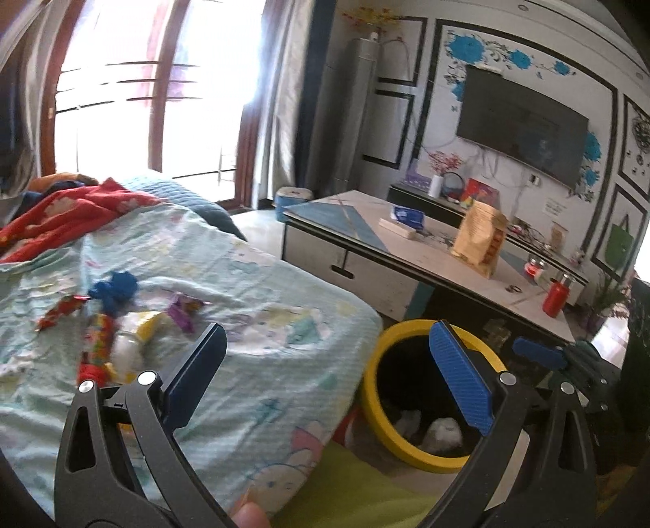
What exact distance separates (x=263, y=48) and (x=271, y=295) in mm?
2148

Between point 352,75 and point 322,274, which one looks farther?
point 352,75

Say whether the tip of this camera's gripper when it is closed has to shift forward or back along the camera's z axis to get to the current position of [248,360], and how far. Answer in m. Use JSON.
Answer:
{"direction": "forward", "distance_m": 0.093}

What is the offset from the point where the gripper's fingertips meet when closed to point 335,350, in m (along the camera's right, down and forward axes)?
(0.012, 0.068, 0.138)

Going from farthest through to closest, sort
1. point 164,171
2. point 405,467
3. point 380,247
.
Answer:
point 164,171 > point 380,247 > point 405,467

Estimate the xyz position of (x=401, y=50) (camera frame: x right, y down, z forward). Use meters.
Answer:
(0.786, -2.145, 1.818)

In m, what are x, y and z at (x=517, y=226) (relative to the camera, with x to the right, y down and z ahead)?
(1.686, -0.288, 1.709)

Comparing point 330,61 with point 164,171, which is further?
point 330,61

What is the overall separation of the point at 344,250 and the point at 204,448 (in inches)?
33.20

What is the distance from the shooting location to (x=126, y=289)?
24.4 cm

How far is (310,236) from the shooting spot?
1.00m

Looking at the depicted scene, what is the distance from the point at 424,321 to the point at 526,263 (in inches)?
40.24

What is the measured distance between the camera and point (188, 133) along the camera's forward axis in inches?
58.55

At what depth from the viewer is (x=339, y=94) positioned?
78.74 inches

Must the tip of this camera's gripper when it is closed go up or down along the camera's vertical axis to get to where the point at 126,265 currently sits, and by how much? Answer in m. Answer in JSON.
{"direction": "up", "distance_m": 0.025}

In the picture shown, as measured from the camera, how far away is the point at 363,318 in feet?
1.09

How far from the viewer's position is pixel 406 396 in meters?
0.47

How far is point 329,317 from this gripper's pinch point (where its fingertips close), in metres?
0.19

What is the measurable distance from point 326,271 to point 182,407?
97.3 cm

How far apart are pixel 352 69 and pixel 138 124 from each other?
1.86 metres

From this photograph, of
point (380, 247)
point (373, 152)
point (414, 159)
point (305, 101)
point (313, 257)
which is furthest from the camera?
point (373, 152)

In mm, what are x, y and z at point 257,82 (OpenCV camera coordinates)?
(-555, -1455, 1633)

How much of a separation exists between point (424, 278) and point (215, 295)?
0.69 meters

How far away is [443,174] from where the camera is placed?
6.443 ft

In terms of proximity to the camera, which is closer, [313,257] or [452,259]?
[452,259]

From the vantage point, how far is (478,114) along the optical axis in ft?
5.34

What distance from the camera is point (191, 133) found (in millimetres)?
1510
